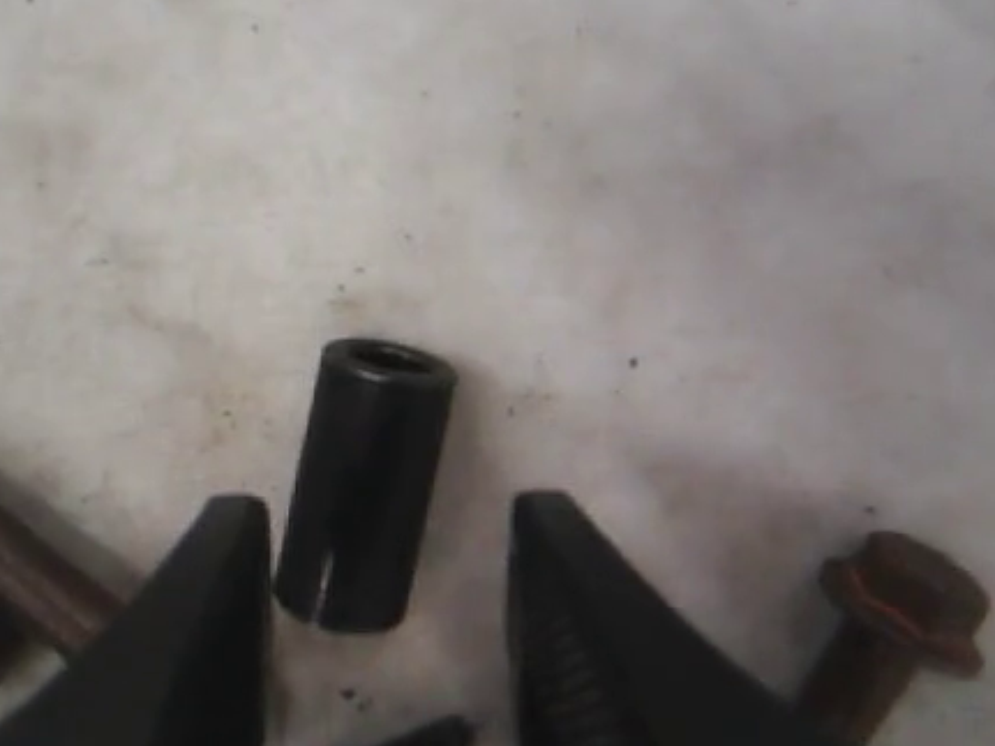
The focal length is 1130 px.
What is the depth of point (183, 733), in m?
0.078
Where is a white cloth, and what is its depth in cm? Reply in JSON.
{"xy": [691, 105], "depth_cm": 14.6}
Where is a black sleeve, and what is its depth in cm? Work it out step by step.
Pixel: (368, 451)
Endpoints: (331, 630), (395, 344)
Apparent span = √((395 - 331)² + (630 - 344)²) = 293 px
Physical span ≈ 3.7 cm
Distance from the camera = focal length · physical span / apparent span = 1130 · 3.7 / 293 = 14.3 cm
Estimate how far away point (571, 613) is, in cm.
9.2
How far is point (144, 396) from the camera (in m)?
0.157
